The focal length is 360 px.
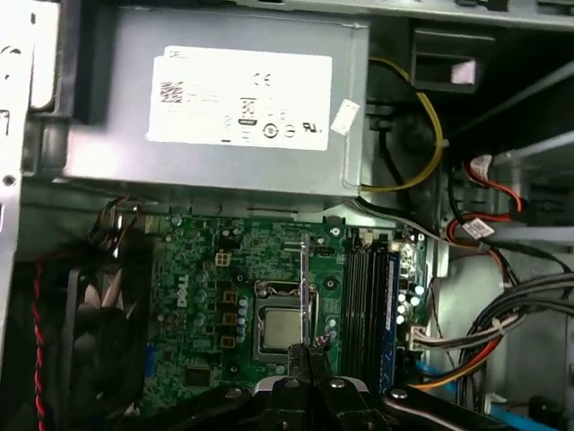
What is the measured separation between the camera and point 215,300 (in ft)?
0.96

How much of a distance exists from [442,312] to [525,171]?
0.14 metres

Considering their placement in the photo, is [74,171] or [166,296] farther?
[166,296]

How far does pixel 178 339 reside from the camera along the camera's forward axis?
0.29 meters

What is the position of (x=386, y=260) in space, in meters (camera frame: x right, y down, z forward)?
(0.081, 0.033, 0.286)

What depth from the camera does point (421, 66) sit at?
0.16m

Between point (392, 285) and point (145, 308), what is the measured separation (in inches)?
7.09

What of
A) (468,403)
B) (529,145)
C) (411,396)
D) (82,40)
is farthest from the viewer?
(468,403)

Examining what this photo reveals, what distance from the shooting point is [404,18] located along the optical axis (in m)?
0.16

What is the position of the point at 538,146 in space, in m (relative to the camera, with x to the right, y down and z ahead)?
(0.145, -0.042, 0.201)

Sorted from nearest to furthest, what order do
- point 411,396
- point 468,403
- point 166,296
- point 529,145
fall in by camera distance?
point 411,396, point 529,145, point 468,403, point 166,296

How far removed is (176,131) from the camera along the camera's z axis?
15.5 centimetres

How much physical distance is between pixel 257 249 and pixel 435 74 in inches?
7.28

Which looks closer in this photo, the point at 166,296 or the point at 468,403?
the point at 468,403

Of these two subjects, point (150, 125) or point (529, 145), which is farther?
point (529, 145)

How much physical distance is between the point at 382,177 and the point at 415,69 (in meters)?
0.15

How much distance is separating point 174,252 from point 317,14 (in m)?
0.21

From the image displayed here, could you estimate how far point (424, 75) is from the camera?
0.16 metres

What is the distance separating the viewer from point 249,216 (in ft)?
0.99

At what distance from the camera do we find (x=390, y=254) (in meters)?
0.28

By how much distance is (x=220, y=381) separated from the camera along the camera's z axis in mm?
291

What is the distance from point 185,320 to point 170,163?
0.18 m

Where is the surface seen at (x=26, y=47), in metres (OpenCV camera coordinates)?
(-0.104, -0.070, 0.141)
